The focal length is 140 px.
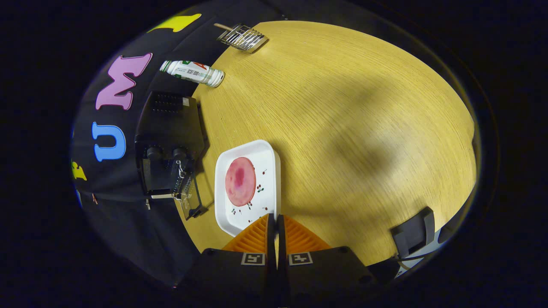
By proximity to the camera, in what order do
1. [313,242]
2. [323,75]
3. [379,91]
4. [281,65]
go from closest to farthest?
[313,242] → [379,91] → [323,75] → [281,65]

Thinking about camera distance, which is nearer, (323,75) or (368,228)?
(368,228)

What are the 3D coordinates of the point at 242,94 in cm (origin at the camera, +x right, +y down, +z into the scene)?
(-7.4, -15.6, 25.8)

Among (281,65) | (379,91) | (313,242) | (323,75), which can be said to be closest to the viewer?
(313,242)

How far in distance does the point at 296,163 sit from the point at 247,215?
11.4 centimetres

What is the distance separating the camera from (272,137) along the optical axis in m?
0.210

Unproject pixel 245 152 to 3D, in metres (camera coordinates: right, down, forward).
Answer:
(-0.049, -0.013, 0.206)

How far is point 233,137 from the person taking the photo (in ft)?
0.874

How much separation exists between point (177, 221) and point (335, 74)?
136.4 cm

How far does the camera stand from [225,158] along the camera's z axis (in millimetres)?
234

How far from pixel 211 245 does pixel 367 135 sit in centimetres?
55.5

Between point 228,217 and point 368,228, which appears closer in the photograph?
point 368,228

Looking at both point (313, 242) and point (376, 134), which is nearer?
point (313, 242)

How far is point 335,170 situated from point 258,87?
213 mm

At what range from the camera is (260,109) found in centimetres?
22.7

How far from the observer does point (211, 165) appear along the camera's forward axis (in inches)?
12.53

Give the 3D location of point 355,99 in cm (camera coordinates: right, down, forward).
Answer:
(9.6, -8.4, 13.8)

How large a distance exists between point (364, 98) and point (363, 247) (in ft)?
0.717

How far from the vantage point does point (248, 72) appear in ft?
0.827

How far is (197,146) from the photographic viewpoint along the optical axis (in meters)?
0.292

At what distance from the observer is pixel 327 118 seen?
6.34 inches

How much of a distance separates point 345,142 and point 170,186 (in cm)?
51.5

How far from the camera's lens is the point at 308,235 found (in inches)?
3.87
